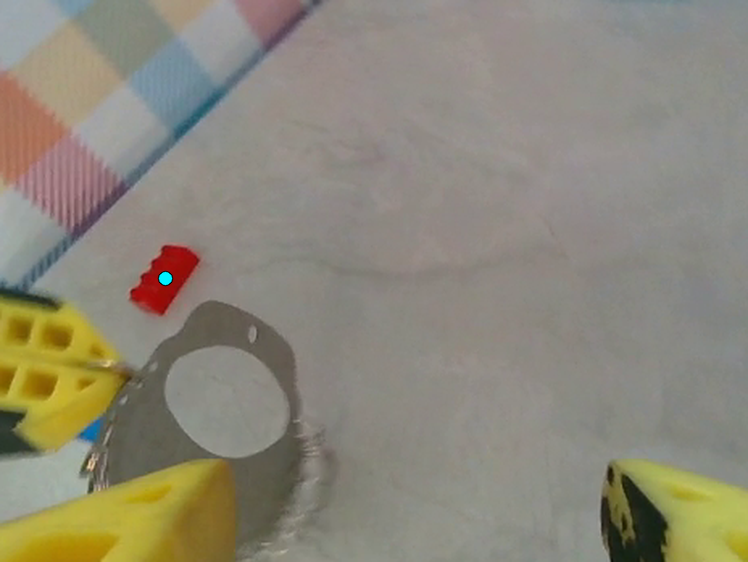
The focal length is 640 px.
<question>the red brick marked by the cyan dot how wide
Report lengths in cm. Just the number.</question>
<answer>3.8</answer>
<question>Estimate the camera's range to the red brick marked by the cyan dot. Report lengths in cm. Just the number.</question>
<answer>56.5</answer>
